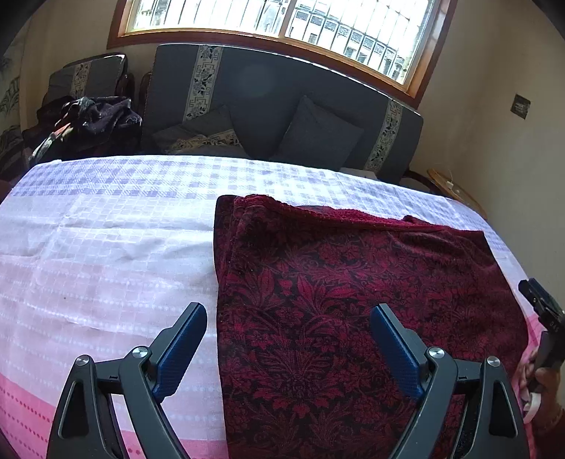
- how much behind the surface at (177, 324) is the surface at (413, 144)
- Roughly 1.113 m.
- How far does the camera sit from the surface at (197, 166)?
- I'd say 0.325 m.
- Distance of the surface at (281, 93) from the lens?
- That's 0.949 m.
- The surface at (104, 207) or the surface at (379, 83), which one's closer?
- The surface at (104, 207) is nearer the lens.
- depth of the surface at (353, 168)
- About 1.221 m from the camera.
